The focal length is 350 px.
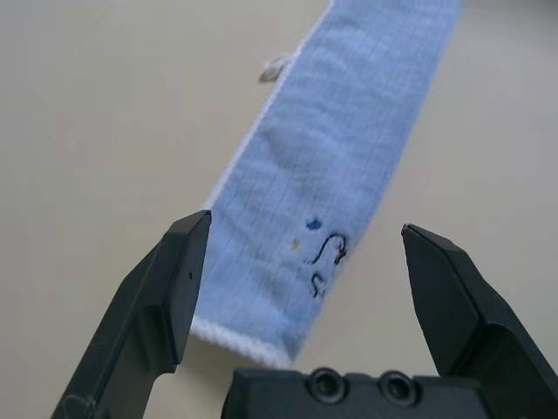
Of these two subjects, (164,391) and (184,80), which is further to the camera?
(184,80)

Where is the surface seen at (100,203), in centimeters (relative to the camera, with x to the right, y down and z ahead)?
(-14.1, -0.7, 27.2)

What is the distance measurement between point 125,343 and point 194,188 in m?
0.205

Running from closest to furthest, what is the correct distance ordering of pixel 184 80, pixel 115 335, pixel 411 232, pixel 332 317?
pixel 115 335
pixel 411 232
pixel 332 317
pixel 184 80

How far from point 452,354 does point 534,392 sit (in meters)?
0.020

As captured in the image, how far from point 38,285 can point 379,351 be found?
9.48 inches

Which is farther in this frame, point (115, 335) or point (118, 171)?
point (118, 171)

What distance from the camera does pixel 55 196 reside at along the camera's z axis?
0.280 m

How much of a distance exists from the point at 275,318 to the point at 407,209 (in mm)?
117

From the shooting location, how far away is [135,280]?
83 millimetres

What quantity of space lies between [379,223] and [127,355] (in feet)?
0.638

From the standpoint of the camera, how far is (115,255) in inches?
9.88

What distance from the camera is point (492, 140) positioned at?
0.245 metres

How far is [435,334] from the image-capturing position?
0.321ft

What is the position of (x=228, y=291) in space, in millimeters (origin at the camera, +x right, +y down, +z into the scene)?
(-30, 48, 209)

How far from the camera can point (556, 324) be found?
7.44 inches

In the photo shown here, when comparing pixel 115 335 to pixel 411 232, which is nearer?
pixel 115 335

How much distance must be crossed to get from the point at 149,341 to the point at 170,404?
0.531 ft

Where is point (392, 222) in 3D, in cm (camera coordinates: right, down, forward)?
(7.8, 0.7, 23.4)

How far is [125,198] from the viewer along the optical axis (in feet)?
0.889

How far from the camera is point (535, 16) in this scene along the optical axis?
27.9cm

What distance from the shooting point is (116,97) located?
0.317 meters

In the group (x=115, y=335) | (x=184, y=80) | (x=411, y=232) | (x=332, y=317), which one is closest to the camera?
(x=115, y=335)
